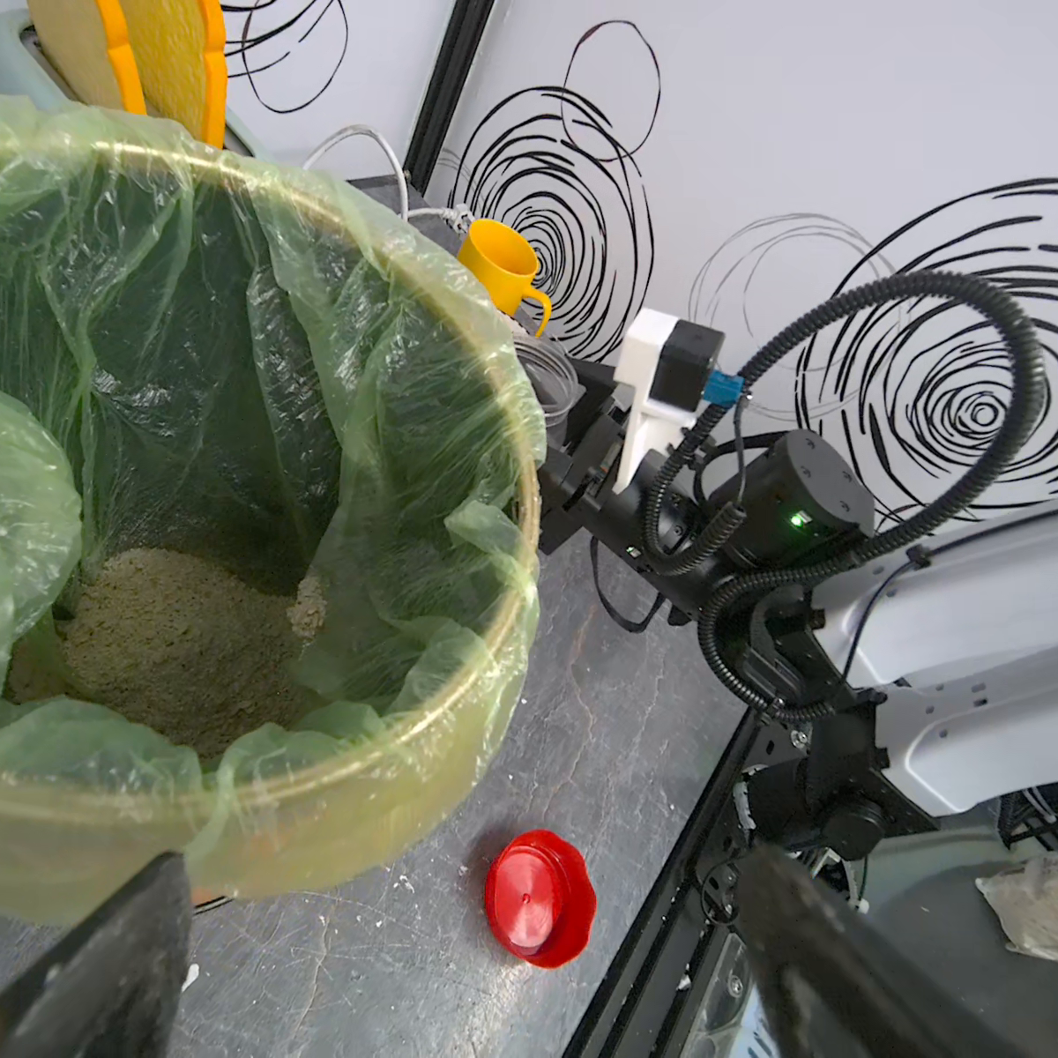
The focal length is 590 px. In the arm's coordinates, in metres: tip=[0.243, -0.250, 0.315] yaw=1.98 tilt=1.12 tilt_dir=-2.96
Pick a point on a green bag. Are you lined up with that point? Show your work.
Green bag: pixel (27, 343)
Going straight down, the gripper lands at: (231, 940)
Offset right in the image ≈ -0.138 m
Offset up in the image ≈ 0.175 m
Image right, in the arm's axes = (cos(yaw), sin(yaw)) = (cos(1.98), sin(1.98)) = (-0.398, 0.917)
Image up, in the arm's axes = (-sin(yaw), cos(yaw)) = (-0.917, -0.398)
Move = offset right × image right + offset up × image up = -0.138 × (-0.398, 0.917) + 0.175 × (-0.917, -0.398) = (-0.106, -0.196) m
Target = tip + move = (0.243, -0.250) + (-0.106, -0.196) = (0.137, -0.446) m
Distance to move = √((-0.106)² + (-0.196)²) = 0.223 m
Lined up (within 0.02 m)? 0.223 ≥ 0.02, so no
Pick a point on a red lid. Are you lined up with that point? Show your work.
Red lid: pixel (539, 894)
Going straight down, the gripper lands at: (231, 940)
Offset right in the image ≈ 0.194 m
Offset up in the image ≈ 0.027 m
Image right, in the arm's axes = (cos(yaw), sin(yaw)) = (cos(1.98), sin(1.98)) = (-0.398, 0.917)
Image up, in the arm's axes = (-sin(yaw), cos(yaw)) = (-0.917, -0.398)
Move = offset right × image right + offset up × image up = 0.194 × (-0.398, 0.917) + 0.027 × (-0.917, -0.398) = (-0.102, 0.167) m
Target = tip + move = (0.243, -0.250) + (-0.102, 0.167) = (0.141, -0.083) m
Distance to move = √((-0.102)² + 0.167²) = 0.196 m
Lined up (within 0.02 m)? 0.196 ≥ 0.02, so no
